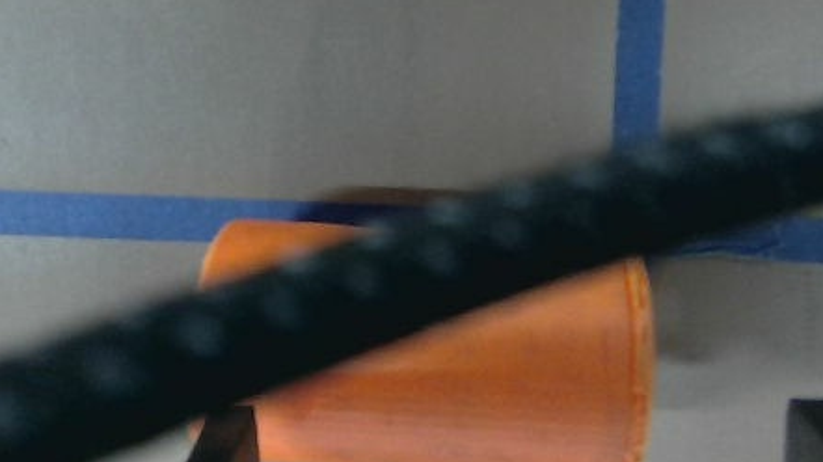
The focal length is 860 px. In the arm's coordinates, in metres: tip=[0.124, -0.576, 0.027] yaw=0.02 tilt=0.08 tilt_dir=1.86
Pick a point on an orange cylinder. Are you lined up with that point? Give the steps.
Orange cylinder: at (462, 382)
Where the gripper would land: (515, 424)
Error right in the image ≈ -0.010 m
Error up in the image ≈ 0.009 m
Image right, in the arm's axes = (cos(yaw), sin(yaw)) = (cos(0.02), sin(0.02)) = (1.000, 0.020)
Image up, in the arm's axes = (-sin(yaw), cos(yaw)) = (-0.020, 1.000)
Move = error right × image right + error up × image up = -0.010 × (1.000, 0.020) + 0.009 × (-0.020, 1.000) = (-0.010, 0.009) m
New position = tip + move = (0.124, -0.576) + (-0.010, 0.009) = (0.114, -0.567) m
Distance to move = √((-0.010)² + 0.009²) = 0.013 m
Lined up (within 0.02 m)? 0.013 < 0.02, so yes
